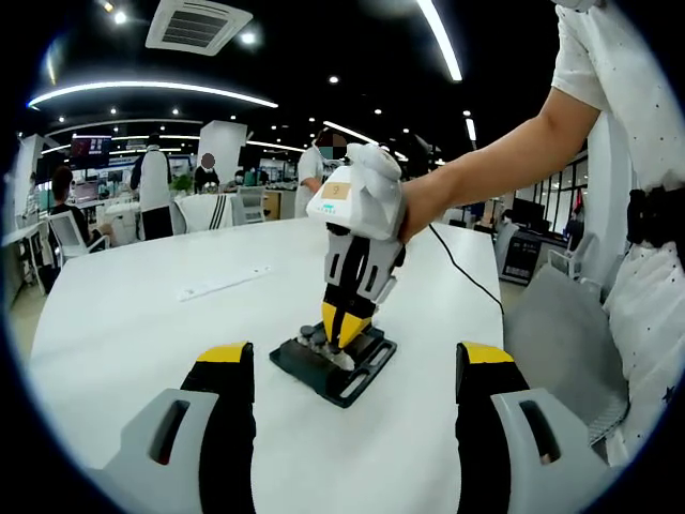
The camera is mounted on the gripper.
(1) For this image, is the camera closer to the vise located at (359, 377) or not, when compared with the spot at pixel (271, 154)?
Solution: yes
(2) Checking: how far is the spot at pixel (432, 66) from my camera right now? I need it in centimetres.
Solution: 228.0 centimetres
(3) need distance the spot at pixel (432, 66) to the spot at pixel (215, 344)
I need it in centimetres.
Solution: 364.7 centimetres
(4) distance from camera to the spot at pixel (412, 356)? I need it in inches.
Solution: 12.8 inches
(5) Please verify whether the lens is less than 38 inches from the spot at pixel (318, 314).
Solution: yes
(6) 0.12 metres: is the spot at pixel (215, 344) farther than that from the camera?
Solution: yes
